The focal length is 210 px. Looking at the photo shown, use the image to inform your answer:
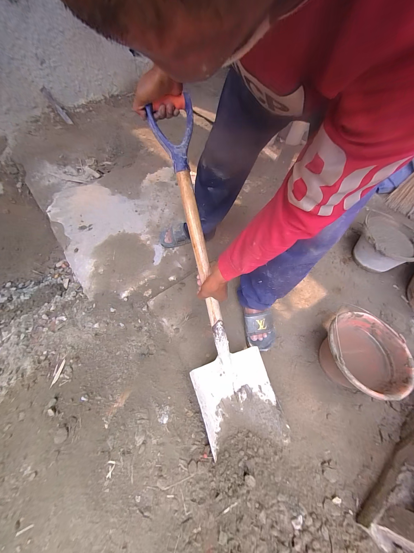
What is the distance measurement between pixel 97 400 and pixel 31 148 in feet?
5.39

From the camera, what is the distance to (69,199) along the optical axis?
1.13 metres

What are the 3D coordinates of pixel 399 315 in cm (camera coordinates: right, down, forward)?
(76.8, 15.5, 84.9)

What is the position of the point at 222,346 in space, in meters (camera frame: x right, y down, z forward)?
(0.044, 0.202, 0.615)

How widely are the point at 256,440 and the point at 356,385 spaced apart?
12.42 inches

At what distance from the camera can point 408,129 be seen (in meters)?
0.15

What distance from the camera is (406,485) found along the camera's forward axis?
1.641ft

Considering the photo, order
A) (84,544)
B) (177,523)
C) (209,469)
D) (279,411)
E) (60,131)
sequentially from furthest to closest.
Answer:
(60,131) → (279,411) → (209,469) → (177,523) → (84,544)

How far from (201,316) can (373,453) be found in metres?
0.64

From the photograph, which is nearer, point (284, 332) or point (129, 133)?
point (284, 332)

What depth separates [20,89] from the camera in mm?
1344

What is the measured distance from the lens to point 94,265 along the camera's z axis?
912 millimetres

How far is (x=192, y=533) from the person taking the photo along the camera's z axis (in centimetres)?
46.1

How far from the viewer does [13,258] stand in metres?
1.14

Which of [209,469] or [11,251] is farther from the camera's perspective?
[11,251]

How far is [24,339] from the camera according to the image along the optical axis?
735 millimetres

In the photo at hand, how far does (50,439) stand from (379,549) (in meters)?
0.79

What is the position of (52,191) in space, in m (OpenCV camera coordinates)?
(-0.886, -0.487, 1.218)

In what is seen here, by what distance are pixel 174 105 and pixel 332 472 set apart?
1025 mm

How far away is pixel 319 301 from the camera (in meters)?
0.87

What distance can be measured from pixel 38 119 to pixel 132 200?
1.02m

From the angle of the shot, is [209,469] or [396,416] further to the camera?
[396,416]

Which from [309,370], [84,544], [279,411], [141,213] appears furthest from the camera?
[141,213]
